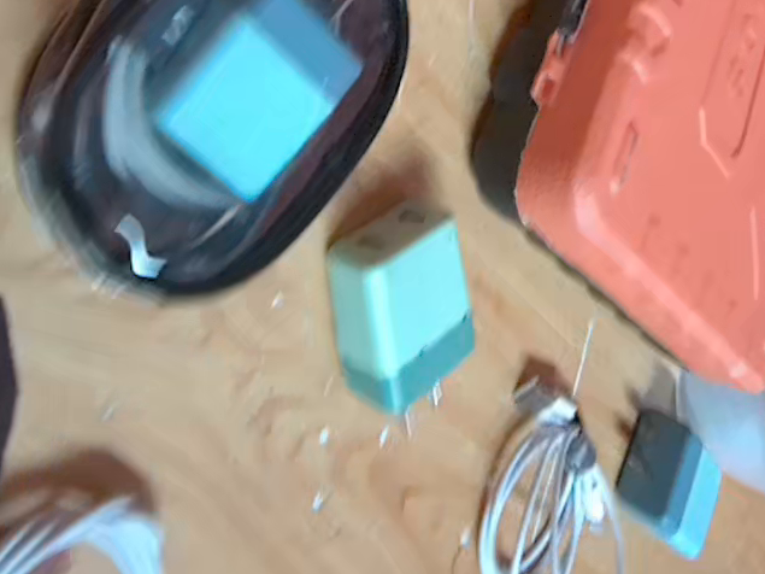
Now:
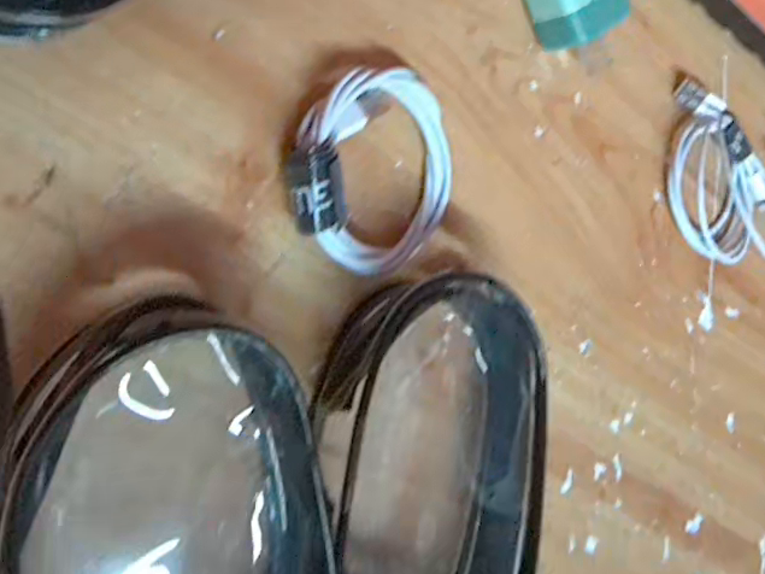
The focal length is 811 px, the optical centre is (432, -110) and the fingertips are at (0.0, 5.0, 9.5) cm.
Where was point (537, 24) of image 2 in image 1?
[346, 363]
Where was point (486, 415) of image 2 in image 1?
out of view
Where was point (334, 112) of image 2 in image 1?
out of view
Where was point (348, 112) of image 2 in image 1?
out of view
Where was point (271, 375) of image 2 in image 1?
out of view
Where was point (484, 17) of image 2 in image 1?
[270, 356]
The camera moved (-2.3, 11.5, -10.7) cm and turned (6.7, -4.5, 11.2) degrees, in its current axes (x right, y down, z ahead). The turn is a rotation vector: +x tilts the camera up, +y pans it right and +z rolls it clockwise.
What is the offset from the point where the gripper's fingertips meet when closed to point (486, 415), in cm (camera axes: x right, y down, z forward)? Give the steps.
In image 1: out of view, so can't triangulate
Depth by eye ~ 28.0 cm
Right of the camera ~ 1.8 cm
Down from the camera ~ 17.0 cm
Offset = (right, down, depth) - fingertips = (1.8, 17.0, 28.0) - (0.0, 5.0, 9.5) = (1.8, 12.0, 18.5) cm
Between the fingers? no
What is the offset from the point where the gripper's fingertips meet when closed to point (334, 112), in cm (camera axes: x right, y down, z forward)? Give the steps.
In image 1: out of view, so can't triangulate
Depth by eye ~ 26.8 cm
Right of the camera ~ -3.2 cm
Down from the camera ~ 6.9 cm
Offset = (right, down, depth) - fingertips = (-3.2, 6.9, 26.8) - (0.0, 5.0, 9.5) = (-3.2, 1.9, 17.3) cm
Between the fingers? no
